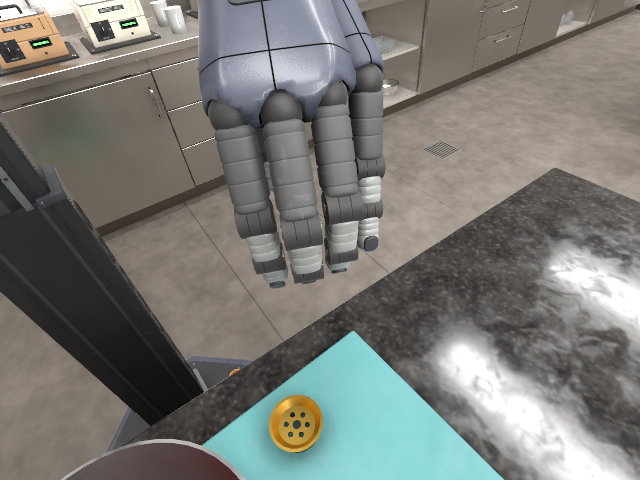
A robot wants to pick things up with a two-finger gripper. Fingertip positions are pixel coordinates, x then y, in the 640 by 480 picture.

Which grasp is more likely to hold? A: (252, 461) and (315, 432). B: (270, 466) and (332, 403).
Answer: B

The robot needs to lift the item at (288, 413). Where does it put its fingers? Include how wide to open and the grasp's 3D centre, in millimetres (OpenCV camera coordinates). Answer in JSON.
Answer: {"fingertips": [[263, 444], [331, 412]], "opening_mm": 80, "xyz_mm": [-24, 207, 395]}

